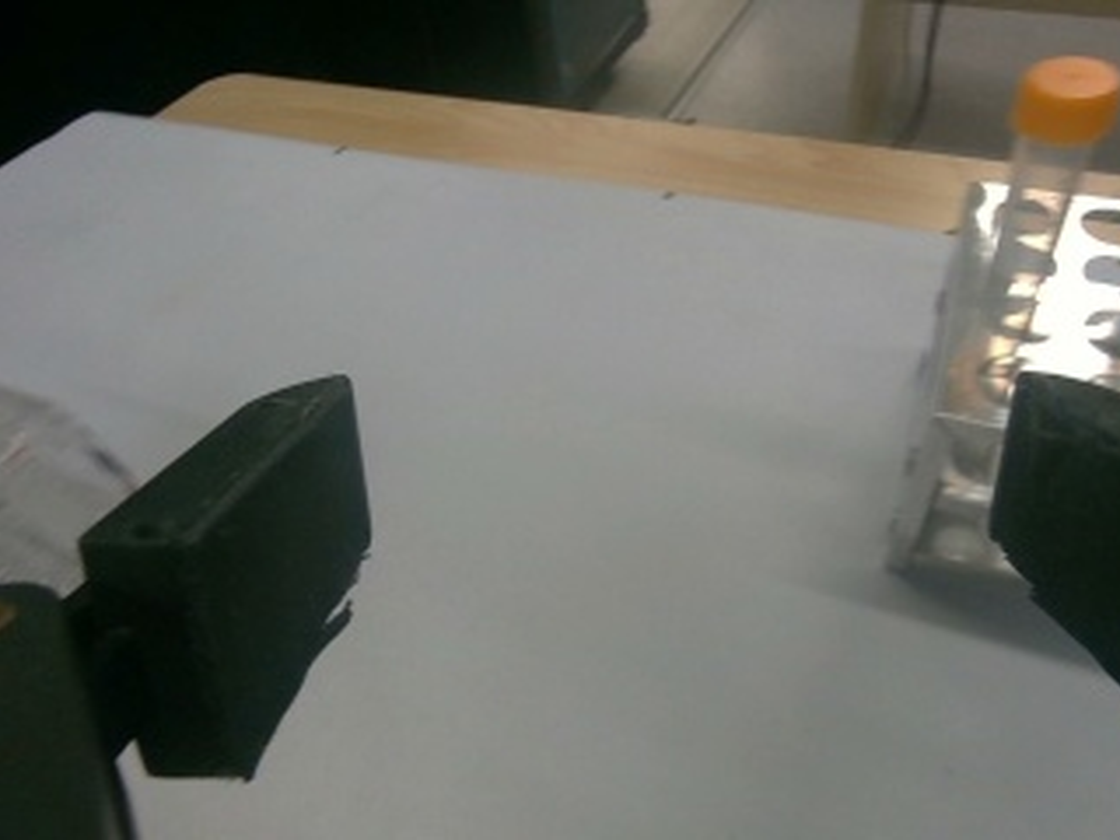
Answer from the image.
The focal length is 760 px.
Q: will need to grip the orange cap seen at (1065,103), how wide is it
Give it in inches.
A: 0.8 in
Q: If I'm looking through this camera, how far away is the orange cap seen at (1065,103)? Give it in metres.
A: Somewhere near 0.165 m.
